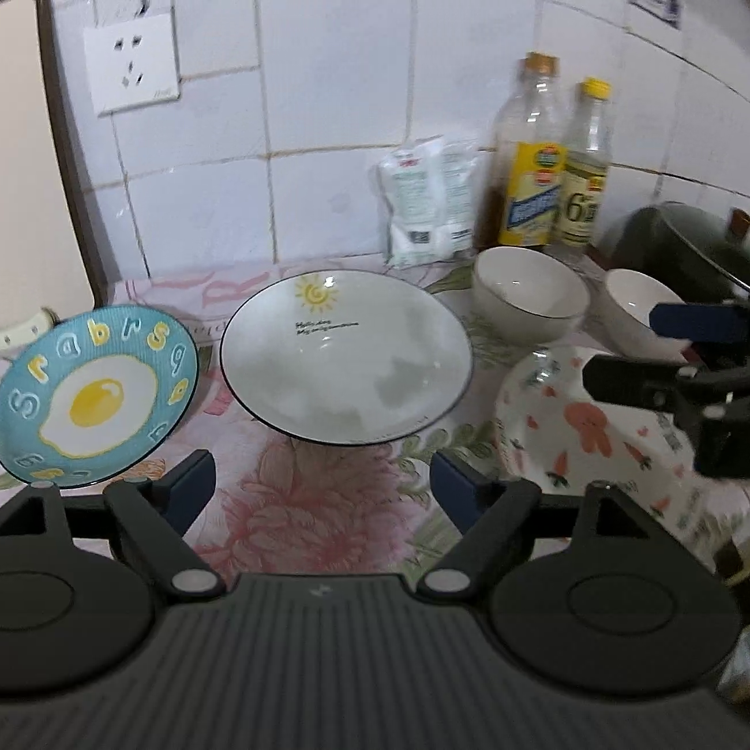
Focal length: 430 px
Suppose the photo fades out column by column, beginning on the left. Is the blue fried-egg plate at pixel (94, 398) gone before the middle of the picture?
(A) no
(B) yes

B

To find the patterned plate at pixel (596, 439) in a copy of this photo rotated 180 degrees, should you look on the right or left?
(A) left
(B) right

A

